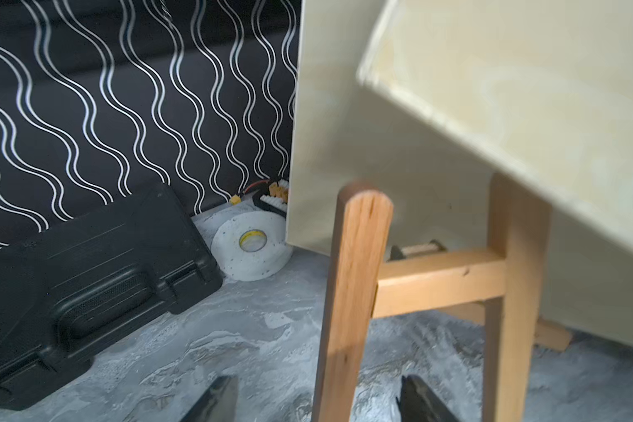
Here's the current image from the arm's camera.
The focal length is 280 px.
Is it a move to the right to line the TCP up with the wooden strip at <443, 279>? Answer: yes
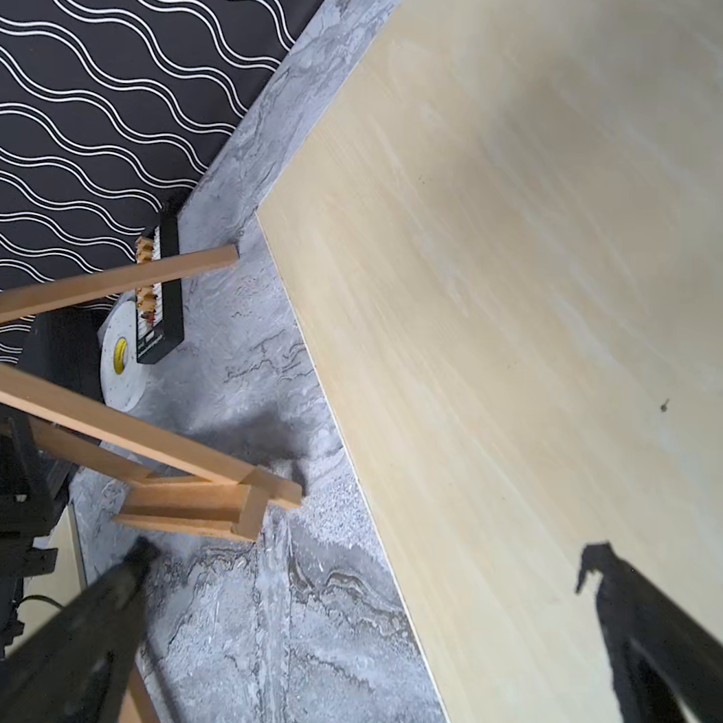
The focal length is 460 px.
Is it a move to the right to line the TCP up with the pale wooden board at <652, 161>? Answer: yes
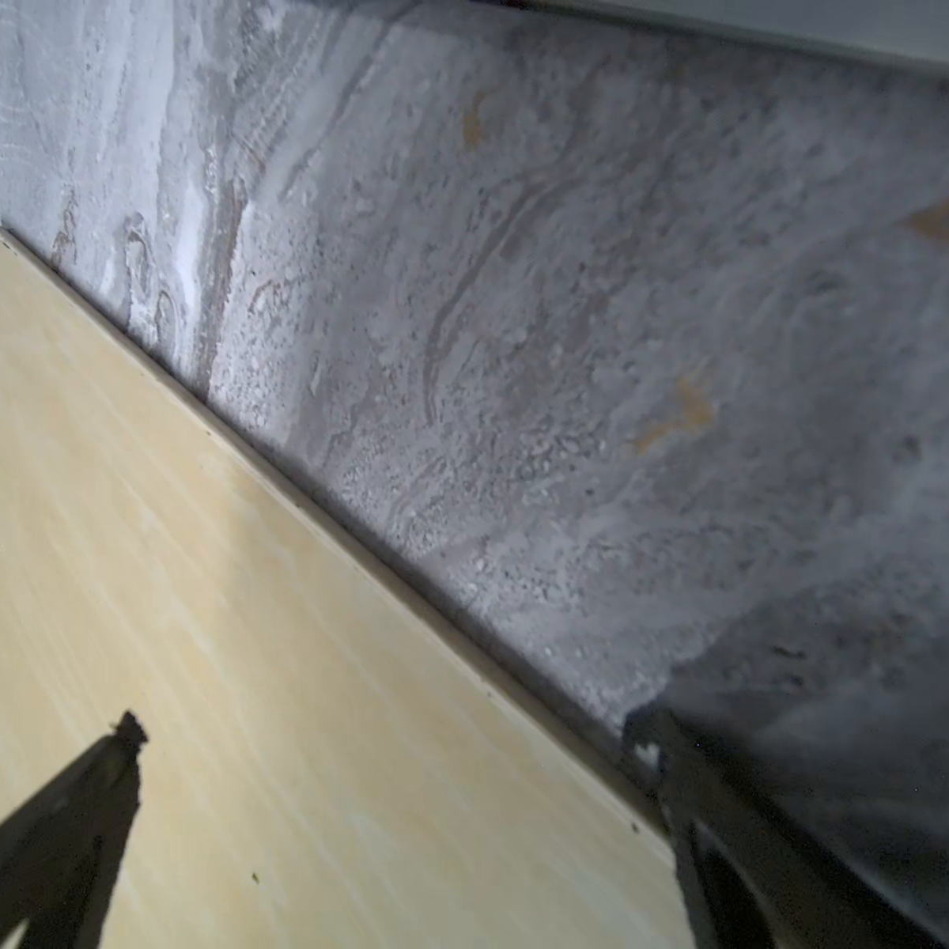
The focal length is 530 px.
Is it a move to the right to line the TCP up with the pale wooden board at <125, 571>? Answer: no
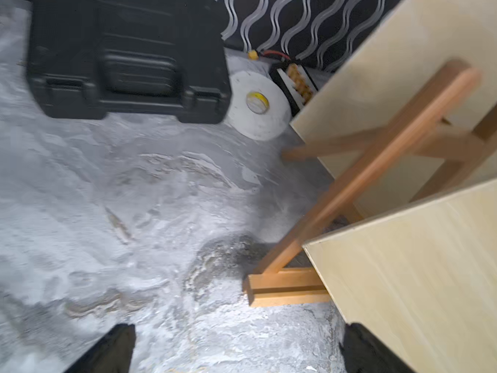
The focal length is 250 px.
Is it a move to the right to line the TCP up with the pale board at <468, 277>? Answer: yes
